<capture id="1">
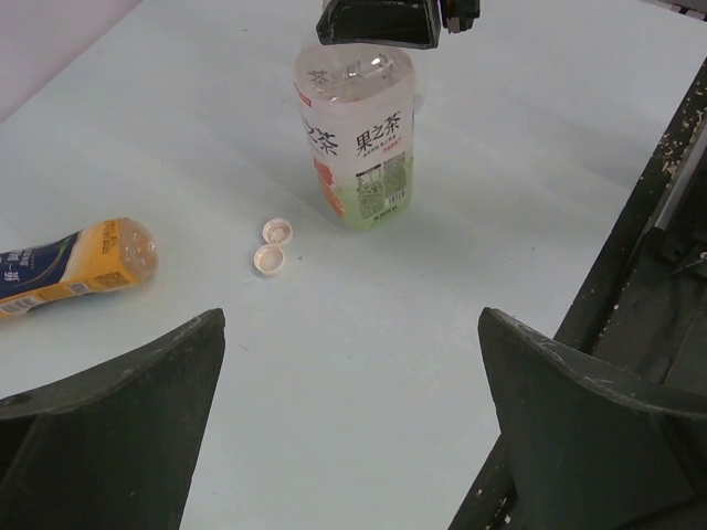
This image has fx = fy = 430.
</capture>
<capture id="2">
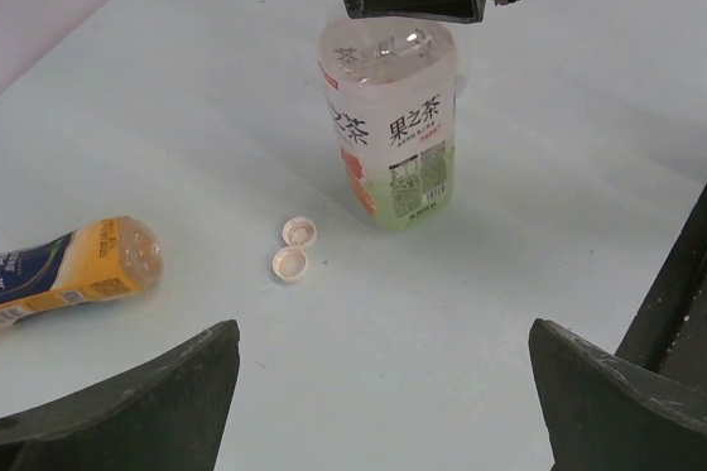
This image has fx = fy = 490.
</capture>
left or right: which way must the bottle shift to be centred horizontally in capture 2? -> right
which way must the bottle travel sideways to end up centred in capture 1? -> right
